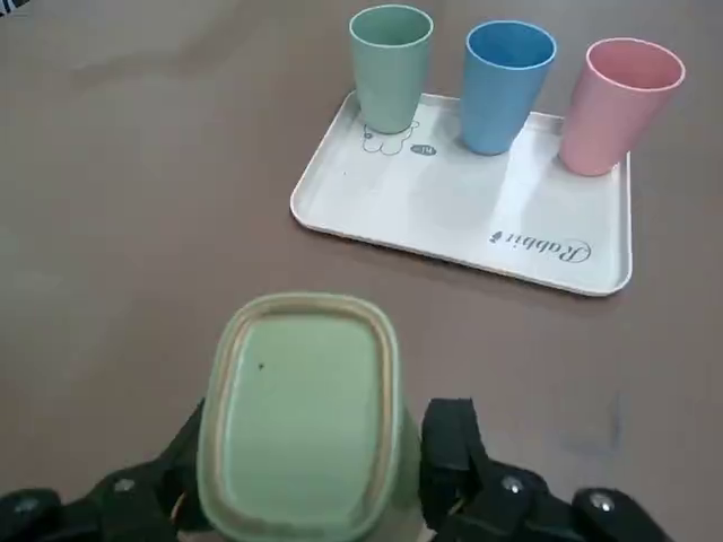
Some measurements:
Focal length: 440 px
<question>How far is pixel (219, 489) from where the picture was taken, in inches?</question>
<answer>About 3.9 in.</answer>
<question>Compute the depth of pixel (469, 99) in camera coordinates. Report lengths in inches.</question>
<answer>Looks like 16.0 in.</answer>
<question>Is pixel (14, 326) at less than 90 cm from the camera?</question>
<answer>yes</answer>
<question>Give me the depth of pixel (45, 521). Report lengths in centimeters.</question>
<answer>8.8 cm from the camera.</answer>
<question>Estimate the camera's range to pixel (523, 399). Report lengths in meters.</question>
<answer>Depth: 0.314 m.</answer>
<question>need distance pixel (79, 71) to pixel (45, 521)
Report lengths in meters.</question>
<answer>Roughly 0.649 m in a straight line.</answer>
